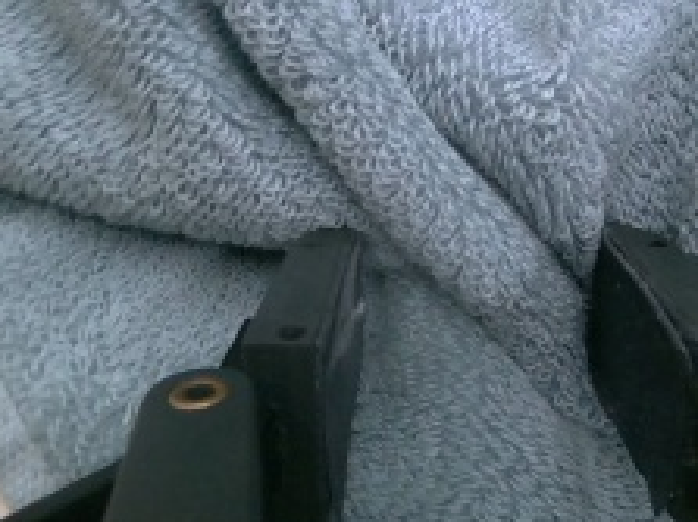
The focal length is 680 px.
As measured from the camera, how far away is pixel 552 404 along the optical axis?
0.097m

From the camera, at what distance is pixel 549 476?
3.63 inches

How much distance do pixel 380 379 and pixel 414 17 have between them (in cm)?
5.1

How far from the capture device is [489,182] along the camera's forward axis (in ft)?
0.302

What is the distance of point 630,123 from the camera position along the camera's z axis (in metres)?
0.092

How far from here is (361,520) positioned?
9.1 cm

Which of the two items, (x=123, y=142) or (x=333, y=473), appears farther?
(x=123, y=142)

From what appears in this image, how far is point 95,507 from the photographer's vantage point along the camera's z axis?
6.9cm

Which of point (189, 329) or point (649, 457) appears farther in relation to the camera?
point (189, 329)

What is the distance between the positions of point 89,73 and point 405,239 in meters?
0.050

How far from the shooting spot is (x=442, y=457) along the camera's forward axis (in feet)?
0.308

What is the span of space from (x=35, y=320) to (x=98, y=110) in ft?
0.101

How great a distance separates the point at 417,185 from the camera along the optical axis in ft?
0.290

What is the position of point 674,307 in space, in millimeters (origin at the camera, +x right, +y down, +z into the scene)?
(37, 5, 73)

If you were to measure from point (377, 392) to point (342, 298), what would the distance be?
0.90 inches

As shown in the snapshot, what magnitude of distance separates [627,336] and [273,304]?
4.4 centimetres

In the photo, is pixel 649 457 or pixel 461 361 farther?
pixel 461 361

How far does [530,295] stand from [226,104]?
0.160 feet

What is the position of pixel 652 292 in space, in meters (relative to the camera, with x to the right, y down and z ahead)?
(0.036, 0.004, 0.077)

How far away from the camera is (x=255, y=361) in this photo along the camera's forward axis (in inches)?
2.84

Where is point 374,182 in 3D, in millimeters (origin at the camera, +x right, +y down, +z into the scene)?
(4, -10, 89)
